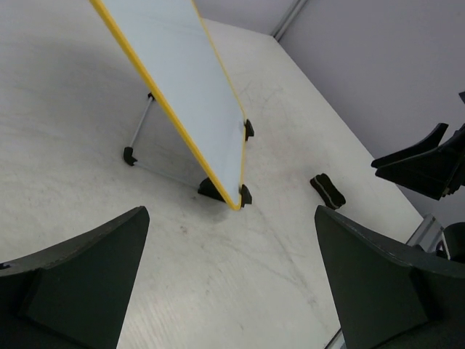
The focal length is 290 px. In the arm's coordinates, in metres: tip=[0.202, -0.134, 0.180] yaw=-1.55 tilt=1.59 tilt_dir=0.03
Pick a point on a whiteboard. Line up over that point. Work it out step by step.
Whiteboard: pixel (162, 34)
Where the gripper would land: (140, 303)
Error right in the picture ≈ -0.063 m (as if seen from straight overhead; perspective puts the point's pixel right of the landing spot)
Error up in the picture ≈ 0.209 m
Picture right, in the arm's axes = (cos(yaw), sin(yaw)) = (cos(-1.55), sin(-1.55)) = (0.021, -1.000)
Picture up, in the arm's axes = (-sin(yaw), cos(yaw)) = (1.000, 0.021)
Move = error right * picture right + error up * picture up = -0.063 * (0.021, -1.000) + 0.209 * (1.000, 0.021) = (0.208, 0.067) m
Target = tip + move = (0.202, -0.134) + (0.208, 0.067) = (0.410, -0.067) m
Distance to move = sqrt(0.208^2 + 0.067^2) = 0.219 m
Lined up already (within 0.02 m)? 0.219 >= 0.02, so no
